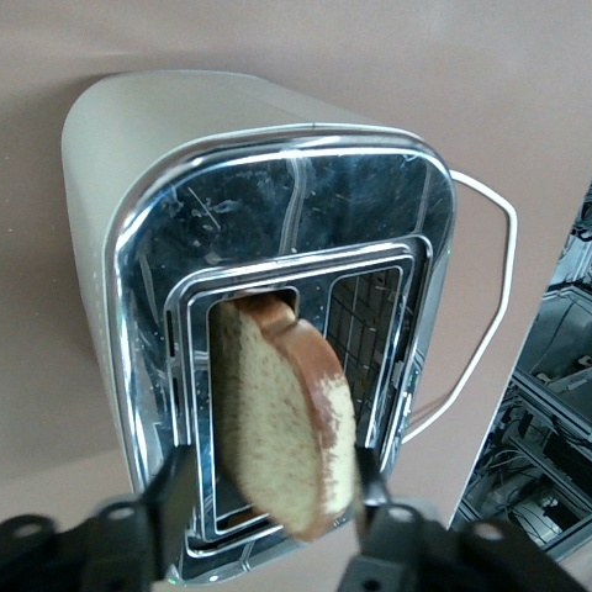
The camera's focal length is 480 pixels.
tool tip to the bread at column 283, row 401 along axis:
2.2cm
